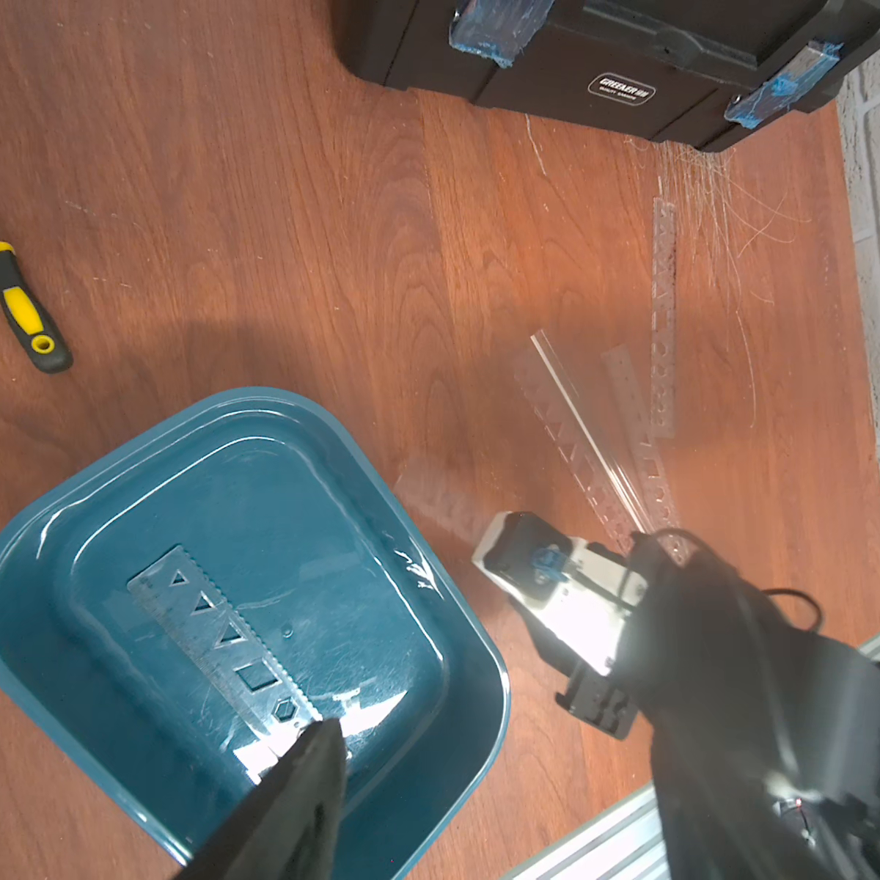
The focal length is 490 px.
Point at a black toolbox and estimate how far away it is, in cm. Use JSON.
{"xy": [643, 68], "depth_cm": 34.9}
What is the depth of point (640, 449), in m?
0.442
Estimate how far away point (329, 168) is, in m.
0.325
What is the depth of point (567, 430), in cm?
40.5
